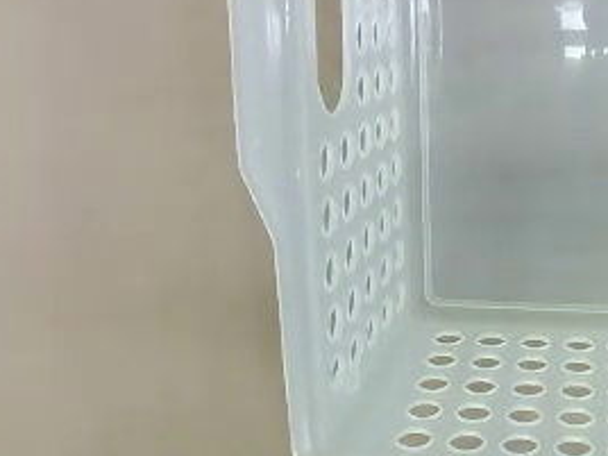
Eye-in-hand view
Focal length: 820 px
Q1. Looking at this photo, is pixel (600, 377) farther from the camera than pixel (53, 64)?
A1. No

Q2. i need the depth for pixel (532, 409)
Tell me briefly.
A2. That's 7.3 inches.

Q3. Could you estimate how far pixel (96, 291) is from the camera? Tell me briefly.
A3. Estimated at 10.8 inches.

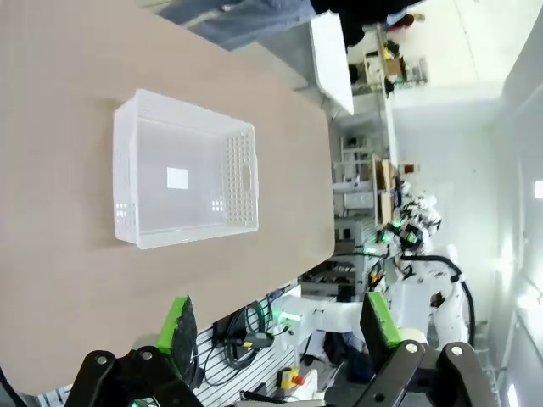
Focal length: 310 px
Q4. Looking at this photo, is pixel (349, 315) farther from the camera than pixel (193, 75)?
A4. Yes

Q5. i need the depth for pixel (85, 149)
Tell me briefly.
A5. That's 14.4 inches.

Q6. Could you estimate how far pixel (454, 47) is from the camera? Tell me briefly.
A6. Estimated at 131.2 inches.

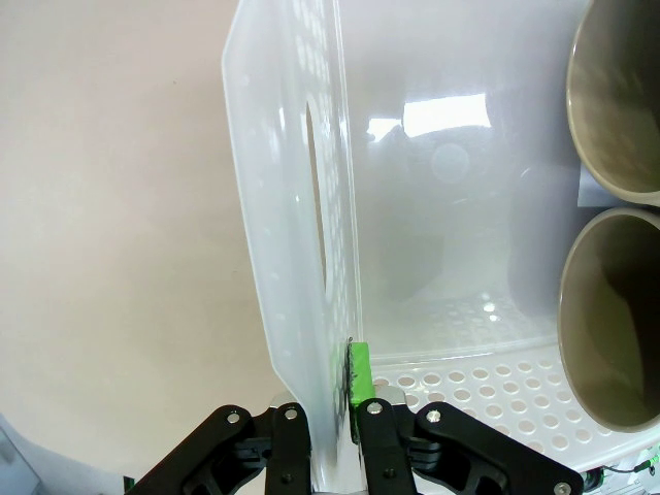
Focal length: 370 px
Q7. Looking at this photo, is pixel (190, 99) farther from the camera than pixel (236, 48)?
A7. Yes

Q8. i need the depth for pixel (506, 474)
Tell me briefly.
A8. That's 2.8 inches.

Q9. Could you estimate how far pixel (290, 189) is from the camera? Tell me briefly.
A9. Estimated at 2.8 inches.

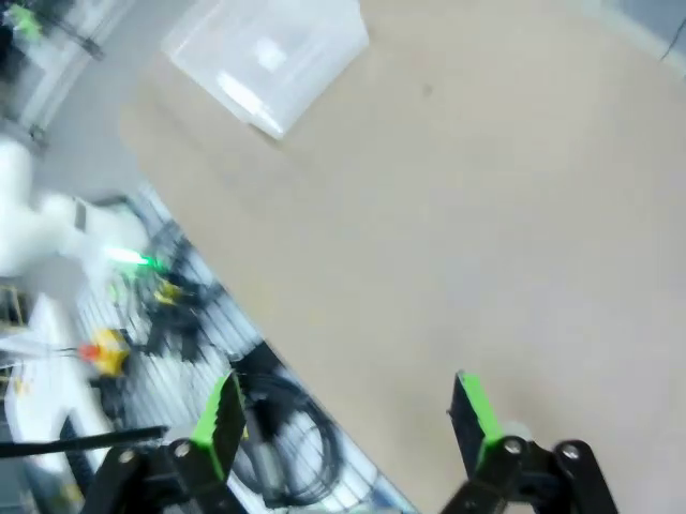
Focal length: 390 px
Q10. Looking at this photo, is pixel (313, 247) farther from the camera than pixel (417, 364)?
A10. Yes

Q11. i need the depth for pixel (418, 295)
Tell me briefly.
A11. That's 15.5 inches.

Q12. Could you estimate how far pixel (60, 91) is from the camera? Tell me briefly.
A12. Estimated at 105.0 inches.

